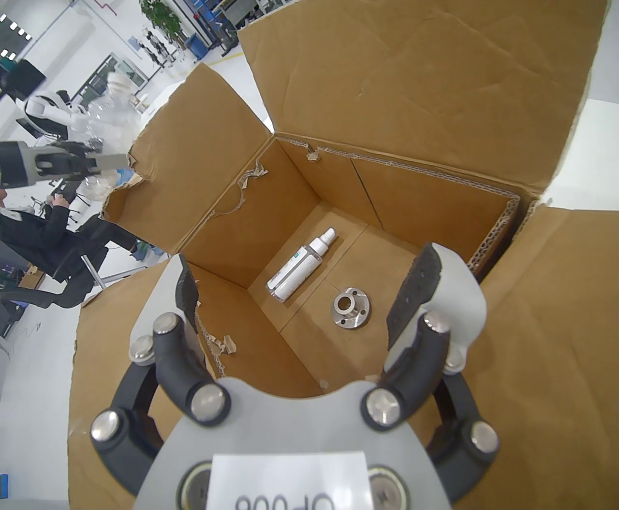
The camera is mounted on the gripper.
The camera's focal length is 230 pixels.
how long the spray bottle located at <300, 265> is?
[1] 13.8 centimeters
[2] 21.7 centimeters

1

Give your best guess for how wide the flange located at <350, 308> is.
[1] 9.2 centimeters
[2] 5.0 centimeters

2

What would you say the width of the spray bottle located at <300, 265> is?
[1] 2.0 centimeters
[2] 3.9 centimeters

2

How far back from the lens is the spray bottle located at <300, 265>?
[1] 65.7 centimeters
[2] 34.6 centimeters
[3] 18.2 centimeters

2

